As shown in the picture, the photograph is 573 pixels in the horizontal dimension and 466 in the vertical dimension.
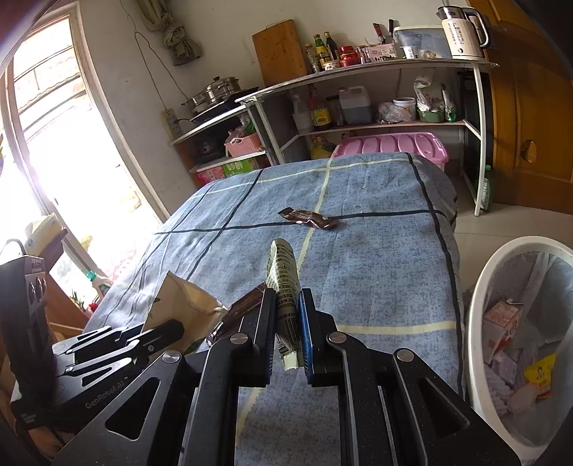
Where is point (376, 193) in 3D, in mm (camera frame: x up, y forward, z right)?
(68, 294, 131)

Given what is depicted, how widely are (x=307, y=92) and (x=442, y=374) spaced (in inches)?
51.62

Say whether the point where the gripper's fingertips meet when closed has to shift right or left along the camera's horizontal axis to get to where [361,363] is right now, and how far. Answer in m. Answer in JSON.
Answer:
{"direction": "right", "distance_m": 0.025}

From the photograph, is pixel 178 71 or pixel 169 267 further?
pixel 178 71

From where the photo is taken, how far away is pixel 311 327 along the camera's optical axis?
0.281ft

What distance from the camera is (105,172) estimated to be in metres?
1.962

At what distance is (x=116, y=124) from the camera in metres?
0.914

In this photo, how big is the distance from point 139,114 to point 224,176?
30.00 inches

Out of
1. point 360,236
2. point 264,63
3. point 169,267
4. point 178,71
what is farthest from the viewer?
point 178,71

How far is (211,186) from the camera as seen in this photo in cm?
57.7

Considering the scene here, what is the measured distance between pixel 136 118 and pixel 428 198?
1.546m

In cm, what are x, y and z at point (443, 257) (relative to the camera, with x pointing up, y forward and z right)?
(-1.6, 17.5, 15.5)

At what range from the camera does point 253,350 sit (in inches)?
2.98

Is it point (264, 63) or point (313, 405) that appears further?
point (264, 63)

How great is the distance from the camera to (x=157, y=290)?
1.006 feet

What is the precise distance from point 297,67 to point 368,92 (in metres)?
0.433

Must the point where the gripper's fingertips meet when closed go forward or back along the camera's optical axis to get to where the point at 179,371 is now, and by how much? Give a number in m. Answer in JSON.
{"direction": "back", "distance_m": 0.071}

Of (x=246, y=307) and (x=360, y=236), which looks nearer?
(x=246, y=307)

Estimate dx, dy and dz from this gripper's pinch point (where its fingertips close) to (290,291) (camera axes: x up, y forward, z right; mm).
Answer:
(9, -10, 2)

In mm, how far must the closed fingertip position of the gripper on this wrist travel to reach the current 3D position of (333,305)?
78

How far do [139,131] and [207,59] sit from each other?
0.743m

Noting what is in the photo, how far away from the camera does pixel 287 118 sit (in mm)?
1145

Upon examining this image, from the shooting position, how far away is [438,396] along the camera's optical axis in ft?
0.141

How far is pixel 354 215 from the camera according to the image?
276 mm

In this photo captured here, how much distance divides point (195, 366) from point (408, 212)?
0.890ft

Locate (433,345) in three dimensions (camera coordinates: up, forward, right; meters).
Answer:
(-0.079, 0.126, 0.113)

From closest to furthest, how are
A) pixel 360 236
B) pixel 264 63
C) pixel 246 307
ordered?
pixel 246 307 < pixel 360 236 < pixel 264 63
